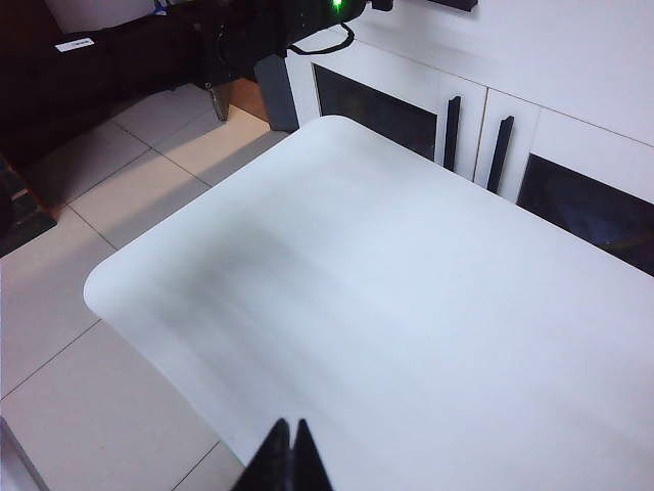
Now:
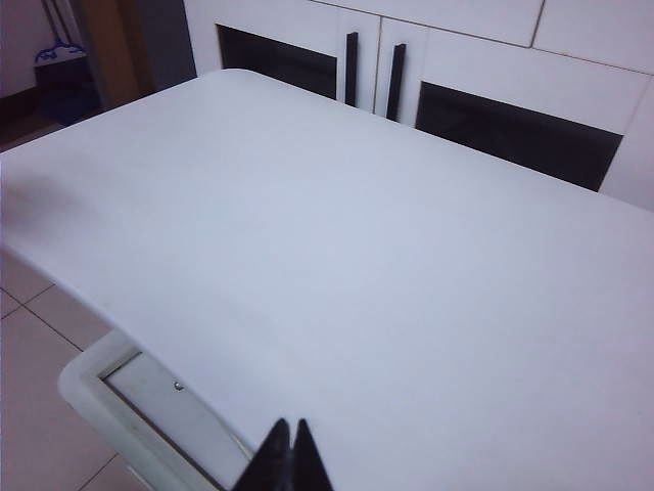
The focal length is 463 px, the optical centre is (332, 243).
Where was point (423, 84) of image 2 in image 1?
[532, 156]
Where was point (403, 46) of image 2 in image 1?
[510, 119]
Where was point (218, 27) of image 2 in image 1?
[314, 66]
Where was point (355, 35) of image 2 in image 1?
[457, 99]
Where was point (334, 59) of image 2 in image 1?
[434, 116]
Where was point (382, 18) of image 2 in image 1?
[488, 90]
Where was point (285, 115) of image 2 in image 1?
[382, 187]
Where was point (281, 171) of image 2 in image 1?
[377, 271]
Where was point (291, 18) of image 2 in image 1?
[389, 72]
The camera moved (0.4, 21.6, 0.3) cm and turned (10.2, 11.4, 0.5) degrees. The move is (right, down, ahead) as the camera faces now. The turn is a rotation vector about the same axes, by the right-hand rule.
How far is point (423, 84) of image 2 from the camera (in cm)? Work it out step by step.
Match in image 1: (532, 156)
Lens distortion: small
Without the rotation = (532, 156) rotated by (-10.2, -11.4, -0.5) degrees = (427, 241)
Shift in y = 241 - 84 = 157 px
Pixels from centre = 241 - 243 = -2 px
Depth = (focal length * move down - pixels from centre * move ahead) / shift = (463 * 21.6 - (-2) * 0.3) / 157 = (10000.8 - (-0.6)) / 157 = 10001.4 / 157 = 63.7 cm
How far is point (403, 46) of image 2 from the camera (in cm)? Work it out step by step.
Match in image 1: (510, 119)
Lens distortion: small
Without the rotation = (510, 119) rotated by (-10.2, -11.4, -0.5) degrees = (406, 208)
Shift in y = 208 - 46 = 162 px
Pixels from centre = 208 - 243 = -35 px
Depth = (focal length * move down - pixels from centre * move ahead) / shift = (463 * 21.6 - (-35) * 0.3) / 162 = (10000.8 - (-10.5)) / 162 = 10011.3 / 162 = 61.8 cm
